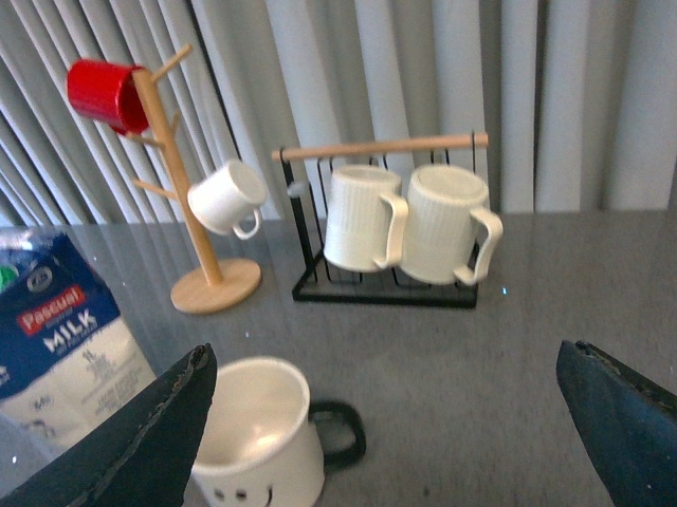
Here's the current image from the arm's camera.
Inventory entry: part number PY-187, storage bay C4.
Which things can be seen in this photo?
There are several mugs, a wooden mug stand, a dark rack with a wooden rail, a milk carton, a grey surface, a pale pleated curtain and two dark gripper fingers.
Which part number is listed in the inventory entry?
The listed part number is PY-187.
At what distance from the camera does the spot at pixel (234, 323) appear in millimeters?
525
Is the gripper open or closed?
The gripper is open, with a wide gap between its two dark fingers.
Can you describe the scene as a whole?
Mugs are arranged on a grey surface in front of a pale pleated curtain, some hanging on a wooden stand and two sitting in a dark rack. A white mug with a black handle stands in the foreground near a blue and white milk carton. Two dark gripper fingers reach in from the lower part of the view.
